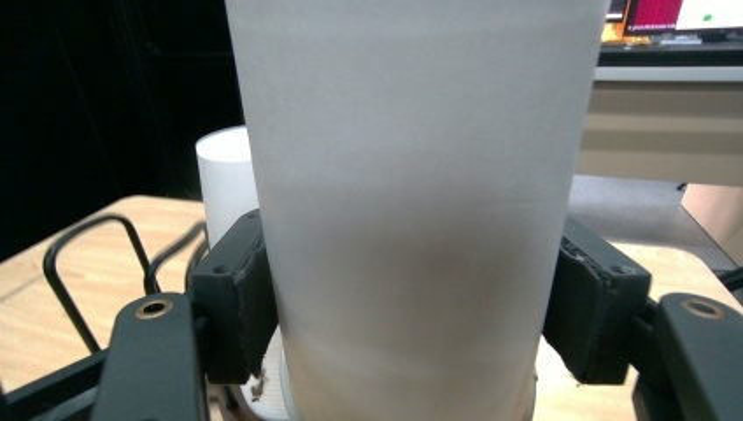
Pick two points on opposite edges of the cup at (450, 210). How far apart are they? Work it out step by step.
Physical size ≈ 5.0 cm
Opposite edges: (261, 210), (565, 210)
Size in pixels = 565 − 261 = 304 px
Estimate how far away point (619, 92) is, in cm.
128.8
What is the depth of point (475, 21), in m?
0.04
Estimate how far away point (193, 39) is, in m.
1.25
